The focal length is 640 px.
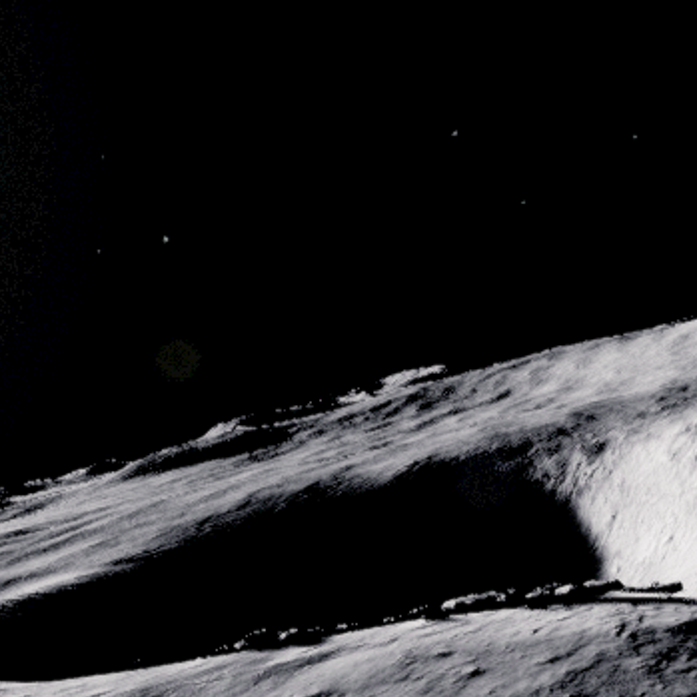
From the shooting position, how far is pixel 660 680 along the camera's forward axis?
12.9 meters

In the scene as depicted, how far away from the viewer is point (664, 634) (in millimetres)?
15134

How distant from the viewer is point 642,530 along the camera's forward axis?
7132 centimetres

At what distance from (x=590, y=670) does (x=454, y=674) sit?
119 inches

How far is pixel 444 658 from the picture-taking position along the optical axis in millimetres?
15673

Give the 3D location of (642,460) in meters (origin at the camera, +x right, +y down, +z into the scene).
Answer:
(35.99, 14.78, 80.49)

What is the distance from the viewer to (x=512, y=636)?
54.0 ft

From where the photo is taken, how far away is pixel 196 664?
20420mm

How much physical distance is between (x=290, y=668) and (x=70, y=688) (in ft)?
29.5

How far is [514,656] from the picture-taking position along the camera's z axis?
1516cm

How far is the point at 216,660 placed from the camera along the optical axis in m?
20.4

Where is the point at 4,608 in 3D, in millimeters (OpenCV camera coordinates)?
(-37940, 29074, 65284)

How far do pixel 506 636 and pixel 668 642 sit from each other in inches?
150

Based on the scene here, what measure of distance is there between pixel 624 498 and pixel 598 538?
5.95 meters

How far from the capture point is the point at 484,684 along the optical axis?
13899 millimetres

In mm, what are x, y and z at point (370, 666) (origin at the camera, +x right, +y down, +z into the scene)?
(535, 8471, 16007)

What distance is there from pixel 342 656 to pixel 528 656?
17.2 ft
